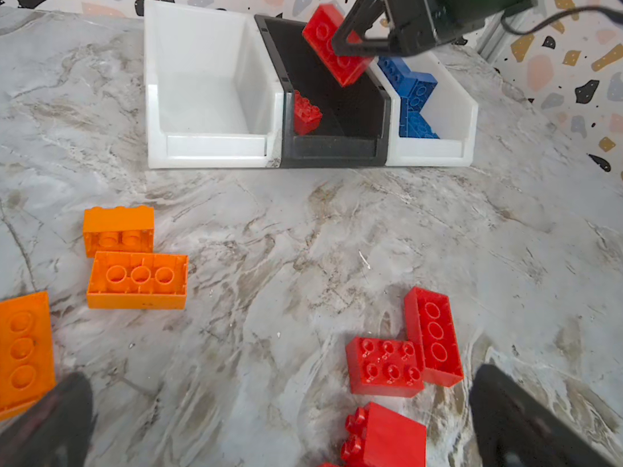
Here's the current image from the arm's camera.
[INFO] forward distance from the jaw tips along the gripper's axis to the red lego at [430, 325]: 16.1cm.
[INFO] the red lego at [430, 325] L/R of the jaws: Right.
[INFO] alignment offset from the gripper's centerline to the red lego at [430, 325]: 12.2cm right; 14.8cm down.
